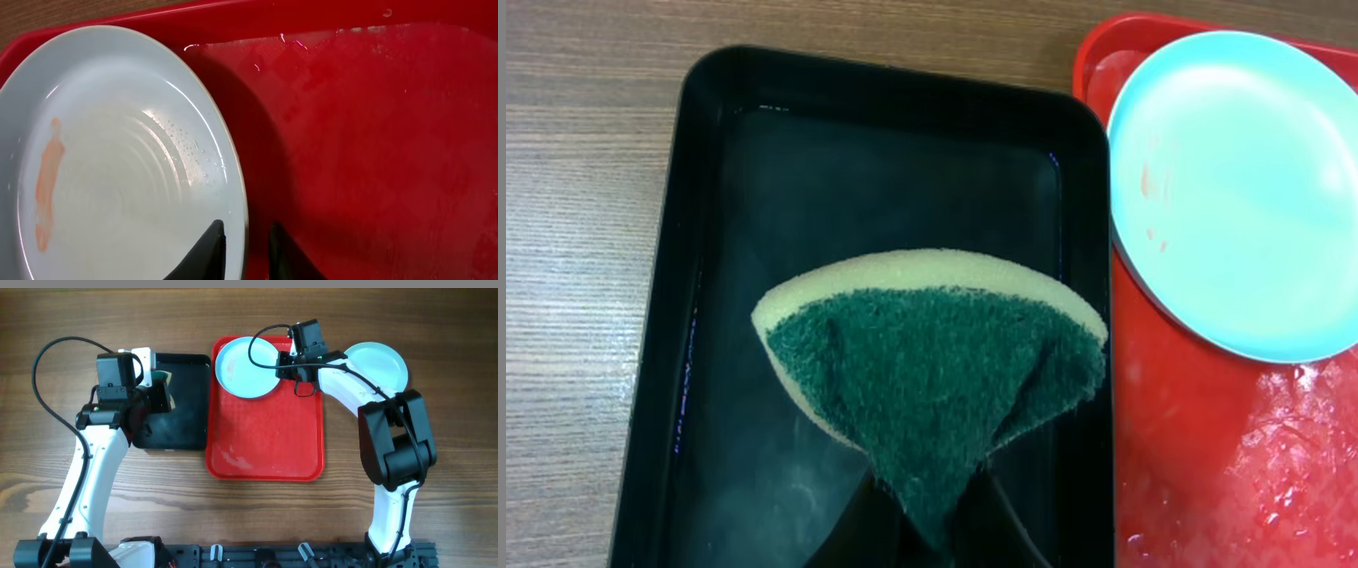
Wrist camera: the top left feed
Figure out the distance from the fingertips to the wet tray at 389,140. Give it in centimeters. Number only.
6.5
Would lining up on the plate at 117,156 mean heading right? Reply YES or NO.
NO.
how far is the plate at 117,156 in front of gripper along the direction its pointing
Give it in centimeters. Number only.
4.7
